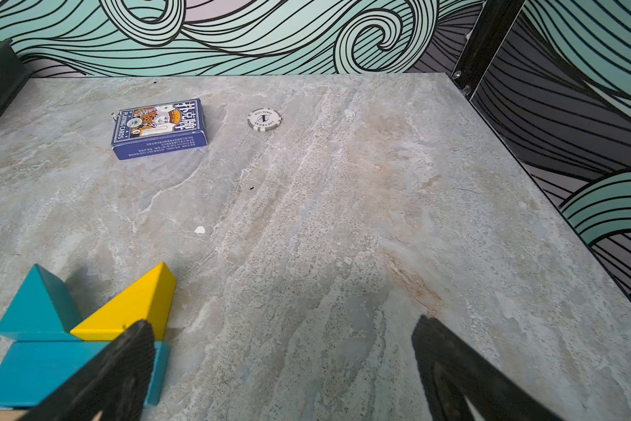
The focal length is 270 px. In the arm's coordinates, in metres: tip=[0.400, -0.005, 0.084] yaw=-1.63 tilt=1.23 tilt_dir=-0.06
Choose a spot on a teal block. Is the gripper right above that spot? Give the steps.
Teal block: pixel (40, 317)
Where the gripper would land: (279, 399)
Error right in the image: about -0.139 m
Error up in the image: about 0.030 m
Image right, in the arm's axes = (cos(yaw), sin(yaw)) = (cos(-1.63), sin(-1.63)) = (-0.059, -0.998)
Image up, in the arm's axes = (-sin(yaw), cos(yaw)) = (0.998, -0.059)
Move = error right * image right + error up * image up = -0.139 * (-0.059, -0.998) + 0.030 * (0.998, -0.059) = (0.038, 0.137) m
Goal = tip + move = (0.400, -0.005) + (0.038, 0.137) = (0.438, 0.132) m
Distance to move = sqrt(0.038^2 + 0.137^2) = 0.142 m
Lined up (within 0.02 m)? 0.142 >= 0.02, so no
